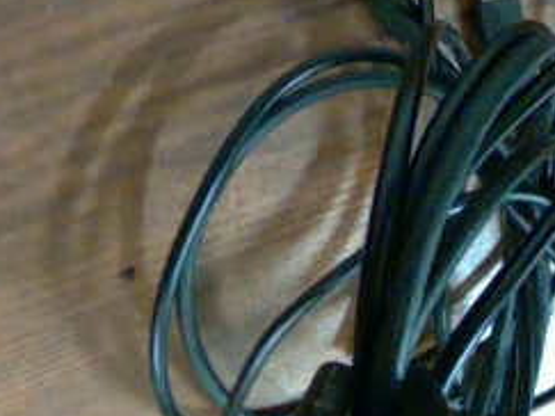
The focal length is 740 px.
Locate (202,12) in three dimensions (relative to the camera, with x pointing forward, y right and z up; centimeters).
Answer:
(16.2, -1.6, 4.2)

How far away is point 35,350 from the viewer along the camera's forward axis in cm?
16.6

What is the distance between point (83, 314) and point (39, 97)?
0.047 m

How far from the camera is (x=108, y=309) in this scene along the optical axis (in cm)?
16.9

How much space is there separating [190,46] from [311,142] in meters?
0.036

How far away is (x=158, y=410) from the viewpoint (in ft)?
0.585

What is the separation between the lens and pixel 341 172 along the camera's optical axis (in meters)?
0.181

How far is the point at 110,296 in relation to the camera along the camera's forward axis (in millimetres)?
169

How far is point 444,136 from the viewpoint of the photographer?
9.2cm

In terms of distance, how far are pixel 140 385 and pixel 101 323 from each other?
0.057ft

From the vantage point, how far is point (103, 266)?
0.167 meters

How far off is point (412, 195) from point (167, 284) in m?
0.088

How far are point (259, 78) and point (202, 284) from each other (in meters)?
0.048

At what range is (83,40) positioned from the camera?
0.155 m

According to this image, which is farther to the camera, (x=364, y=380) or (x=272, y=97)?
(x=272, y=97)

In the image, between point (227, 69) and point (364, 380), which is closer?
point (364, 380)

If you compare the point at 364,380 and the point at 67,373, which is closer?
the point at 364,380

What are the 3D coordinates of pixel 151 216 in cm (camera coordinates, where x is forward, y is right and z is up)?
(16.8, -2.6, -0.1)

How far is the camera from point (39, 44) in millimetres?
153

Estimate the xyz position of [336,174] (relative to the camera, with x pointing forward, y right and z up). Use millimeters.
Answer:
(181, 15, 8)
